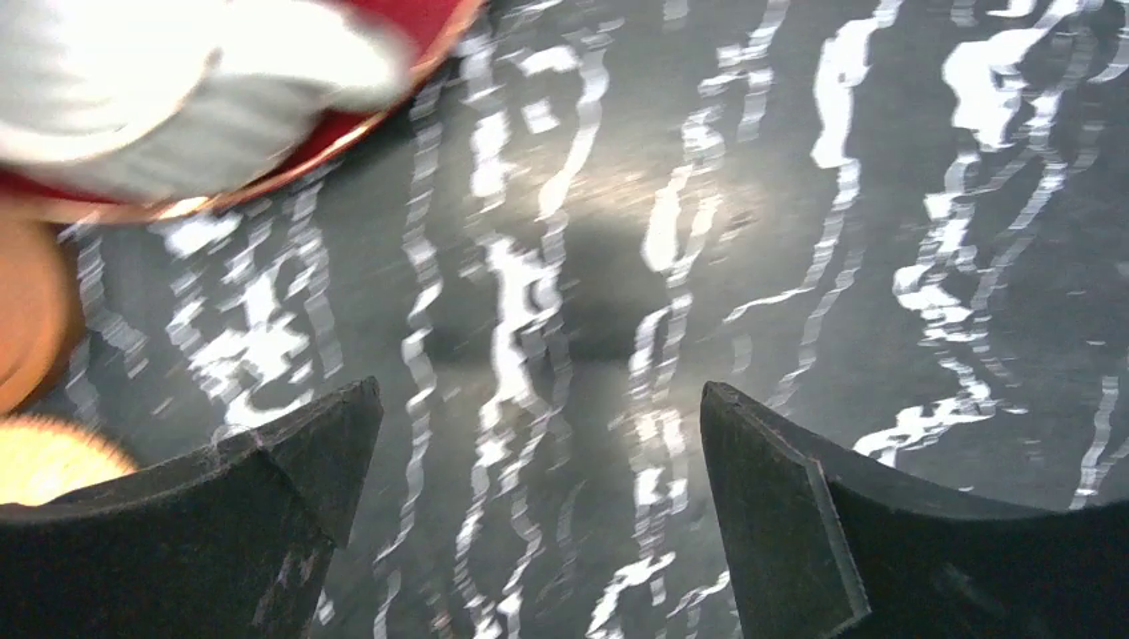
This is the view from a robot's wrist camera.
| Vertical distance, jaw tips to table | 8.0 centimetres |
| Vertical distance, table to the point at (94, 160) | 7.7 centimetres |
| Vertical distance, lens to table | 22.4 centimetres |
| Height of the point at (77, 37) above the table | 5.1 centimetres |
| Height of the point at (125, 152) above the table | 7.7 centimetres |
